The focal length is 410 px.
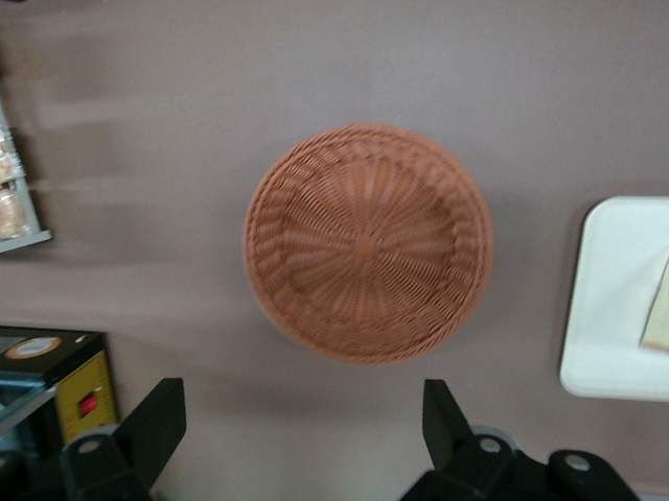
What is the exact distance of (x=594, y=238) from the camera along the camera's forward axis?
1.618ft

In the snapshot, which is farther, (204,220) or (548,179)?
(204,220)

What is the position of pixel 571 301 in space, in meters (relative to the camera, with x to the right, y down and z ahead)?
(0.301, 0.058, 0.519)

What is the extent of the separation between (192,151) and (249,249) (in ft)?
0.507

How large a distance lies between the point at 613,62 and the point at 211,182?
49.1 cm

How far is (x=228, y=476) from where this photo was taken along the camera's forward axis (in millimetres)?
668

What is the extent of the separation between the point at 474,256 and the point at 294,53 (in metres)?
0.320

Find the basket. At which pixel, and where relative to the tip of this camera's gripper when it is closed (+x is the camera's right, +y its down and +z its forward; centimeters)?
(368, 243), offset (5.2, -6.8, 35.4)

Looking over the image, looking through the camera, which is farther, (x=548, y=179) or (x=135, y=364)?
(x=135, y=364)

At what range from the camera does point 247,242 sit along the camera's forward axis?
492 millimetres

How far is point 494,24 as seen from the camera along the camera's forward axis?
1.465 feet

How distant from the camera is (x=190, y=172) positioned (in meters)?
0.535

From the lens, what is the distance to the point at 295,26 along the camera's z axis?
47.2 centimetres

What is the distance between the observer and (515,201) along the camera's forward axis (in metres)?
0.495

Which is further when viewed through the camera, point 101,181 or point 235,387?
point 235,387

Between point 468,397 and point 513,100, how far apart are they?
1.302ft

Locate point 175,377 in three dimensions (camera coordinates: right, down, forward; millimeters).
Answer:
(-252, 189, 627)

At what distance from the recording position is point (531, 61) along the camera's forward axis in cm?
45.2
